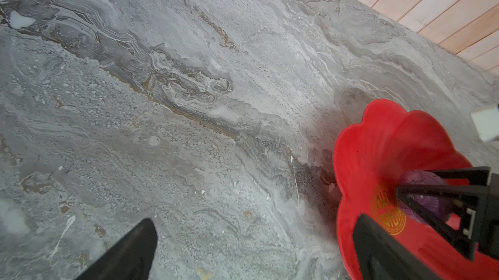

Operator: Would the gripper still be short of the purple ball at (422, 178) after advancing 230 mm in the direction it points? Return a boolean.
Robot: false
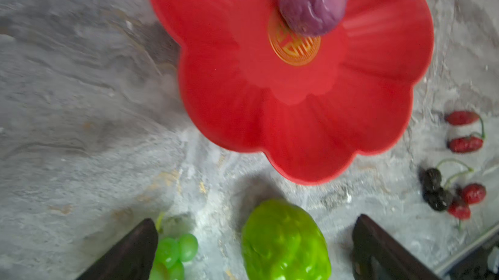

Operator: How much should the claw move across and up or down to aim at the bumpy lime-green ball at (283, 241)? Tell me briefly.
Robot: 23 mm right and 60 mm down to line up with the bumpy lime-green ball at (283, 241).
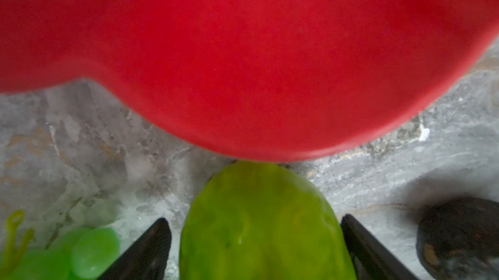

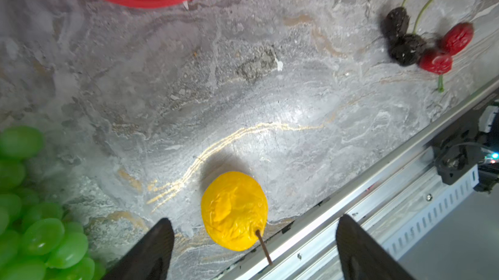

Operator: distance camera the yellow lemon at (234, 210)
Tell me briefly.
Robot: Estimated at 139 mm.
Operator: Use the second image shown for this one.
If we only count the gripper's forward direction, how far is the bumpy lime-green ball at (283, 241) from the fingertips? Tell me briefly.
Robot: 33 mm forward.
